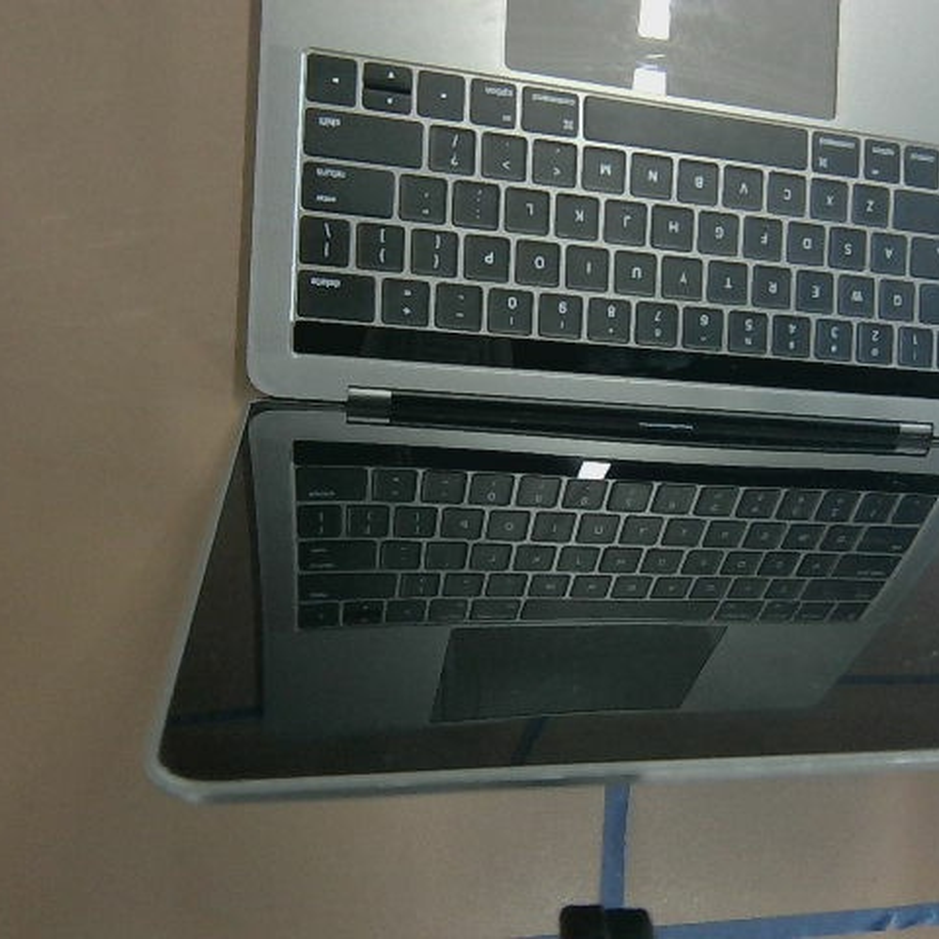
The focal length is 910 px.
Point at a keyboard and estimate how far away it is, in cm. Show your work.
Pixel: (544, 223)
Edges: (628, 373), (647, 104)
Size in pixels = sqrt((647 - 628)^2 + (373 - 104)^2) = 270 px
True size: about 10.2 cm
Depth = focal length * true size / size in pixels = 910 * 10.2 / 270 = 34.4 cm
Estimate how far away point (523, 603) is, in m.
0.195
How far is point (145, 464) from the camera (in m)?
0.309
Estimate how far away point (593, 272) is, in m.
0.339
